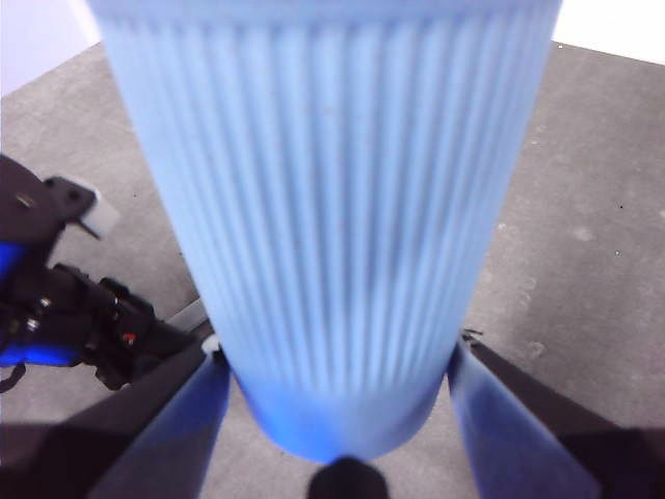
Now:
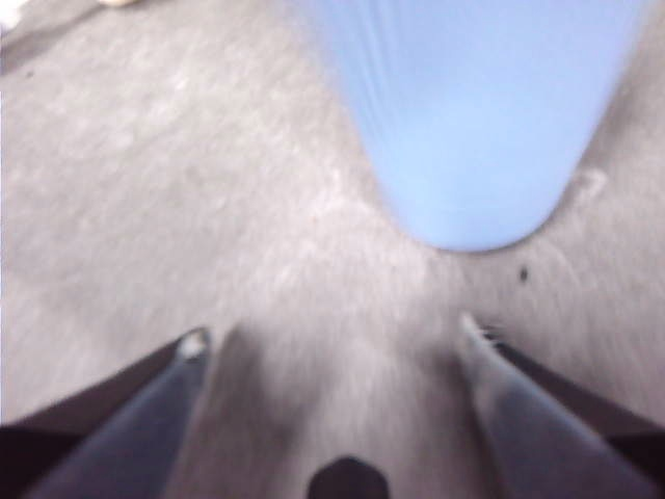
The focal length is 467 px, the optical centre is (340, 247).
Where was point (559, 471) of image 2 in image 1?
on the gripper
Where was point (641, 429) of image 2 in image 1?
on the gripper
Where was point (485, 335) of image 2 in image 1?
on the gripper
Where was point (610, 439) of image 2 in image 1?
on the gripper
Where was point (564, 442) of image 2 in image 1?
on the gripper
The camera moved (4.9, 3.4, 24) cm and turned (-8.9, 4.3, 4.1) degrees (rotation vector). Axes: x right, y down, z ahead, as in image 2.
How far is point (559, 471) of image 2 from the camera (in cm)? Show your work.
Same point in image 1: it moves with the camera, so can't triangulate
Estimated depth ≈ 8.8 cm
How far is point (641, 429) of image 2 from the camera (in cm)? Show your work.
Same point in image 1: it moves with the camera, so can't triangulate
Estimated depth ≈ 8.0 cm
